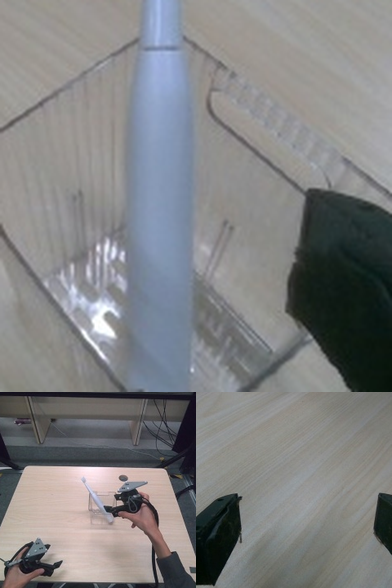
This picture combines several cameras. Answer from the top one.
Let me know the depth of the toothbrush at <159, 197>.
around 7.5 in
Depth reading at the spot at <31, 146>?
around 7.5 in
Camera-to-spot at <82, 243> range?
around 10.4 in
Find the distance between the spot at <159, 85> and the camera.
around 7.3 in
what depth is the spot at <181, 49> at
around 7.5 in
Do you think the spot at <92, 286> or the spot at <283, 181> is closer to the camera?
the spot at <283, 181>
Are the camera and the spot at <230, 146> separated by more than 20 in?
no
